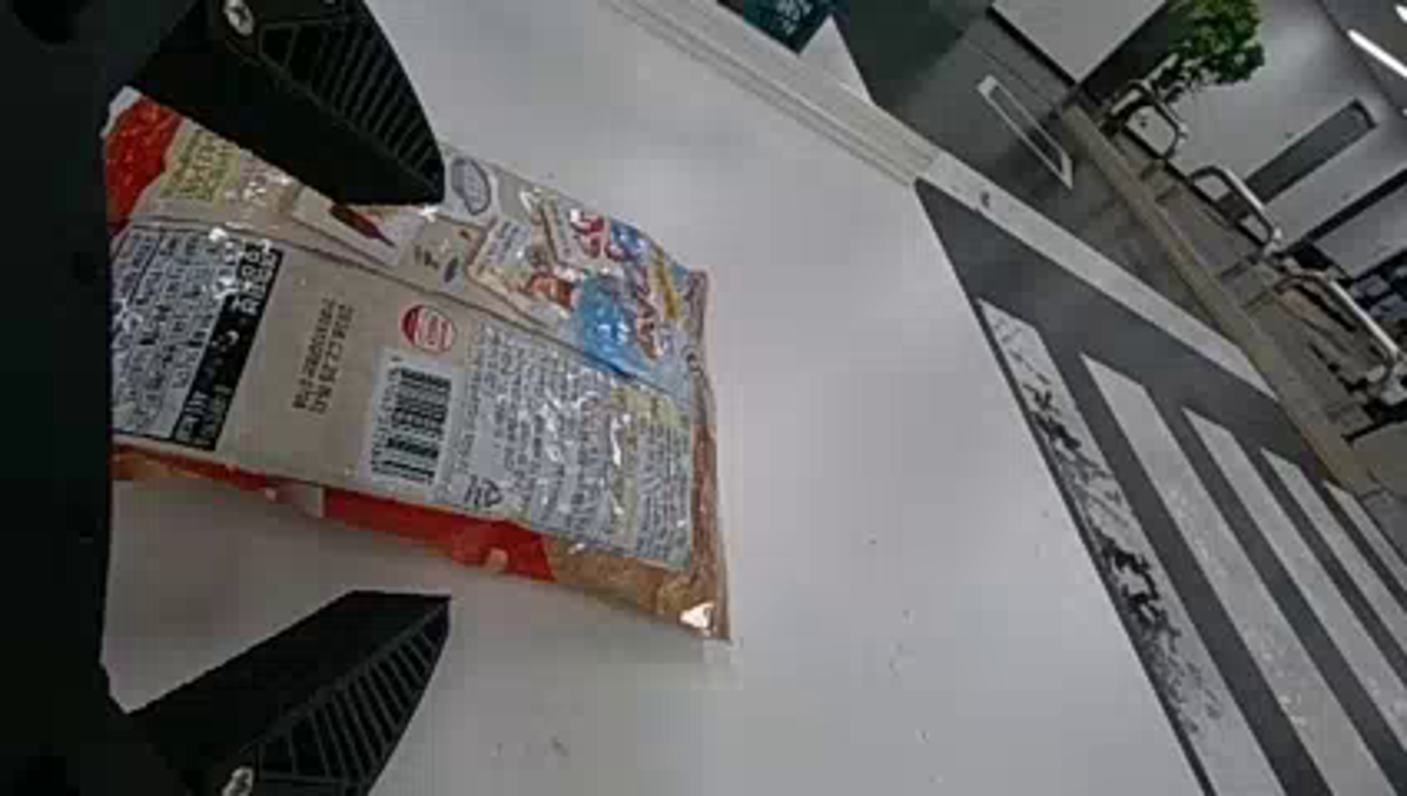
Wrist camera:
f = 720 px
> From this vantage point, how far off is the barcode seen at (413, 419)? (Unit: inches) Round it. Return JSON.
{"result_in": 8}
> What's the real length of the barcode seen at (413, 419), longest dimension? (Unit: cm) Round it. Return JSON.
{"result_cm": 3}
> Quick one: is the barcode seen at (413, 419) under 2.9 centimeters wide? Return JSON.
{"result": true}
